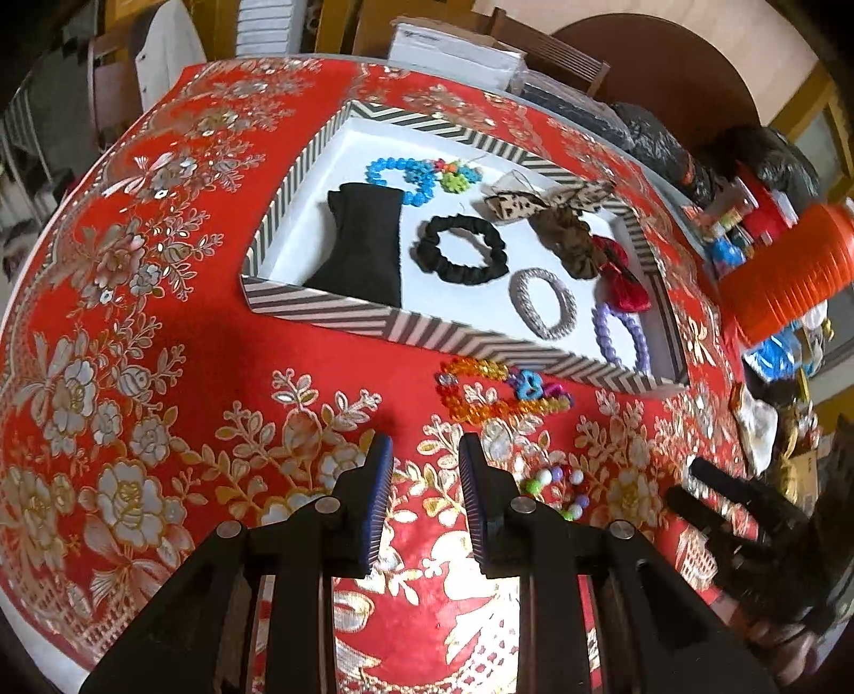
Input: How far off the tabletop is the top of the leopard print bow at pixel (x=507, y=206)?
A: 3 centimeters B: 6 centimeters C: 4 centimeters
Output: B: 6 centimeters
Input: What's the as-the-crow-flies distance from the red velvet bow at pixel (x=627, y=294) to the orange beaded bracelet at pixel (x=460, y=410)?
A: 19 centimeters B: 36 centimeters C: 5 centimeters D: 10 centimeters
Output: A: 19 centimeters
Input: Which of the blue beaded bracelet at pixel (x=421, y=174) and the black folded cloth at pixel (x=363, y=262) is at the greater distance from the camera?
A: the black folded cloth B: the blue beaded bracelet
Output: B: the blue beaded bracelet
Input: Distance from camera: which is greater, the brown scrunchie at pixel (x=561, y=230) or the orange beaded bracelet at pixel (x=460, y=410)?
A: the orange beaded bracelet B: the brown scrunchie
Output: B: the brown scrunchie
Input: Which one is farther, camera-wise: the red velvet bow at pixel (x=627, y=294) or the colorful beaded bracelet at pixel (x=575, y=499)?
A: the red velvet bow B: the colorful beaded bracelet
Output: A: the red velvet bow
